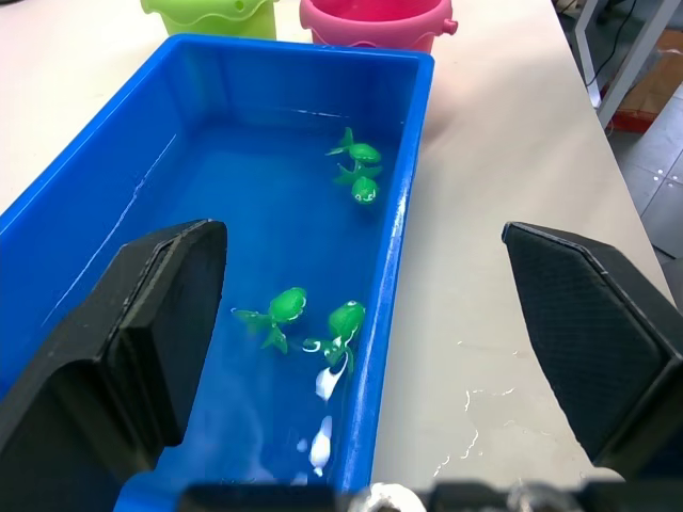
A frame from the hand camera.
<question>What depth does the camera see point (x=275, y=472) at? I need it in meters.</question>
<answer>About 0.182 metres from the camera.</answer>
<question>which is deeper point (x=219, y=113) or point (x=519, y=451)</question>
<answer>It would be point (x=219, y=113).</answer>
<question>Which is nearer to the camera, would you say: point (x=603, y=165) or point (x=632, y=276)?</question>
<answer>Point (x=632, y=276), by the look of it.</answer>
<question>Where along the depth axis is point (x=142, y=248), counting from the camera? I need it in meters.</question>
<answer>The camera is 0.071 metres from point (x=142, y=248).</answer>
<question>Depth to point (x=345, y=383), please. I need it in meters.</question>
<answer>Somewhere near 0.201 metres.</answer>
